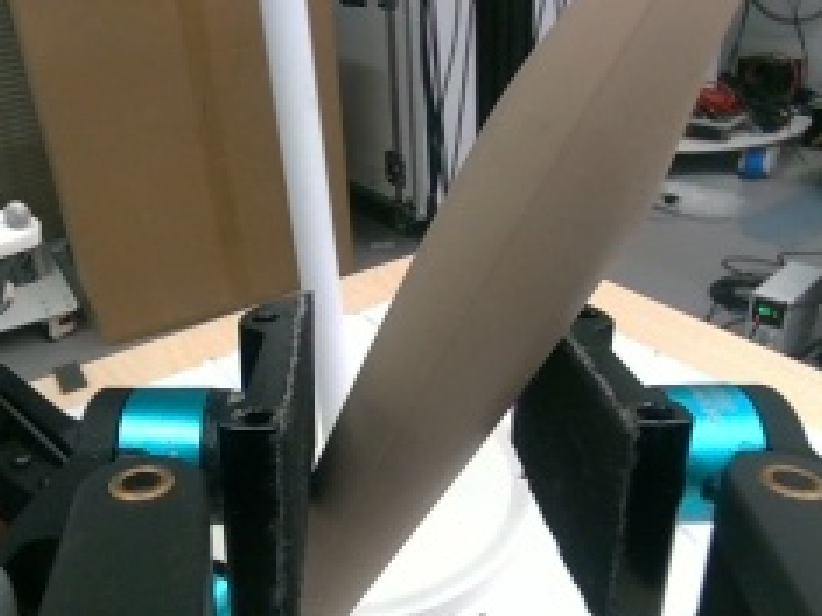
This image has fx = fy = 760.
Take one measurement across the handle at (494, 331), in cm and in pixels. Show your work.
True span ≈ 1.8 cm
Edges: (403, 282), (544, 359)
Span in pixels = √((544 - 403)² + (359 - 282)²) = 161 px
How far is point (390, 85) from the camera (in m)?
2.19
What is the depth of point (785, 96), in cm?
281.7
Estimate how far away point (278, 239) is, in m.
2.04
